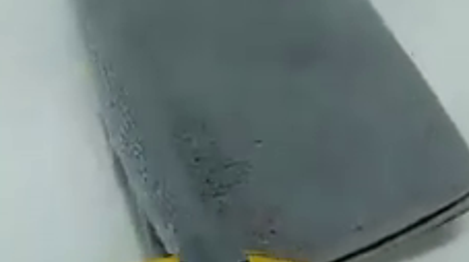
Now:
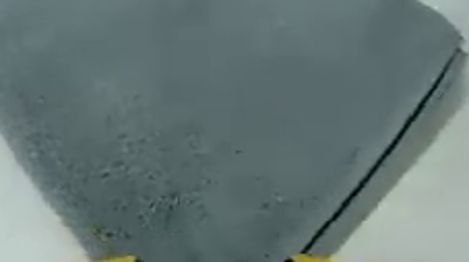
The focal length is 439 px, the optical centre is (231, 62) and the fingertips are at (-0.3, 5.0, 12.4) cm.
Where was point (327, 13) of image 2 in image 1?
[390, 110]
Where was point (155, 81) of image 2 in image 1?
[235, 92]
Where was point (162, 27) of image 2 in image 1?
[258, 52]
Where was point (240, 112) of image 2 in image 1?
[289, 150]
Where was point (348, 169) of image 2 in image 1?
[347, 236]
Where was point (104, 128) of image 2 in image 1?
[176, 105]
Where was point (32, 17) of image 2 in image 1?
out of view
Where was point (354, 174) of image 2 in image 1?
[350, 243]
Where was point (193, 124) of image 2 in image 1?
[253, 138]
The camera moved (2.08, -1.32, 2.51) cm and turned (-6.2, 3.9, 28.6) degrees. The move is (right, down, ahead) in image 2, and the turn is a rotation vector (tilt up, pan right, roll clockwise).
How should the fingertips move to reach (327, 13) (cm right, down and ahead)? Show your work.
Match in image 1: (390, 110)
Lens distortion: too large to triangulate
Estimated depth ≈ 20.4 cm
Right of the camera = (x - centre x) · depth / focal length = (327 - 231) · 20.4 / 439 = 4.5 cm
Down from the camera = (y - centre y) · depth / focal length = (13 - 62) · 20.4 / 439 = -2.3 cm
From the fingertips = (right, down, depth) - fingertips = (4.5, -2.3, 20.4) - (-0.3, 5.0, 12.4) = (4.8, -7.3, 8.0) cm
Would closing now pinch that exact spot? no
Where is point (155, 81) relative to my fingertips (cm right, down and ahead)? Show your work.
Match in image 1: (235, 92)
Lens distortion: small
Corrected for the turn = (235, 92) rotated by (6.2, -3.9, -28.6) degrees = (209, 48)
Disparity in x = 209 - 155 = 54 px
Pixels from centre = 209 - 231 = -22 px
Depth = (focal length · move right - pixels from centre · move ahead) / disparity = (439 · 2.08 - (-22) · 2.51) / 54 = (913.12 - (-55.22)) / 54 = 968.34 / 54 = 17.9 cm
Right of the camera = (x - centre x) · depth / focal length = (155 - 231) · 17.9 / 439 = -3.1 cm
Down from the camera = (y - centre y) · depth / focal length = (81 - 62) · 17.9 / 439 = 0.8 cm
From the fingertips = (right, down, depth) - fingertips = (-3.1, 0.8, 17.9) - (-0.3, 5.0, 12.4) = (-2.8, -4.2, 5.5) cm
Would closing now pinch that exact spot? no
